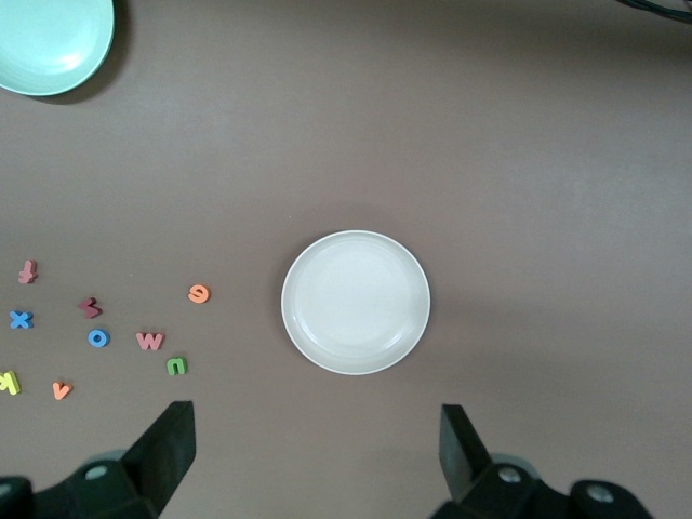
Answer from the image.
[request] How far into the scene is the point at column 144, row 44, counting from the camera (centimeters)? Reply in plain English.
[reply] From the lens, the point at column 144, row 44 is about 52.7 cm away.
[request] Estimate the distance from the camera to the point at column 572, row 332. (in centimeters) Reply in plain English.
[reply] The range from the camera to the point at column 572, row 332 is 59.1 cm.
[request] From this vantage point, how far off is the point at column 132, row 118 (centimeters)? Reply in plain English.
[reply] In camera coordinates, the point at column 132, row 118 has a depth of 54.1 cm.
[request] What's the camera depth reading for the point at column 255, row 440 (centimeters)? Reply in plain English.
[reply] The estimated depth of the point at column 255, row 440 from the camera is 61.2 cm.
